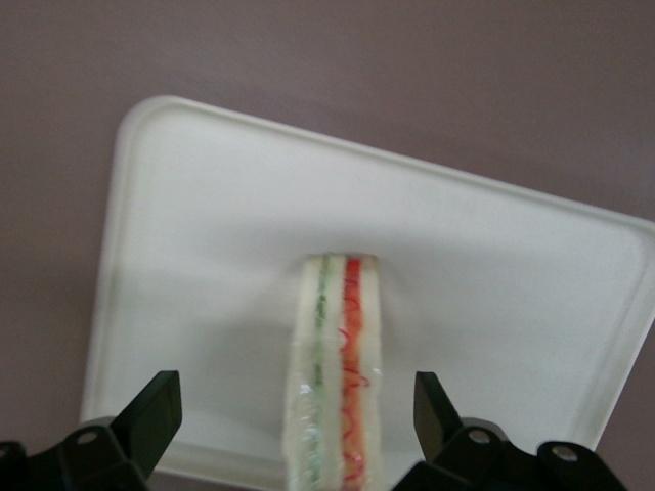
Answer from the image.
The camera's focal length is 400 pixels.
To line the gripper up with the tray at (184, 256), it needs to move 0.09 m left.
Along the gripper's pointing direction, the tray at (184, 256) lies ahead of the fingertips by 0.11 m.
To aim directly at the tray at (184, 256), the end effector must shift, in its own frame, up.
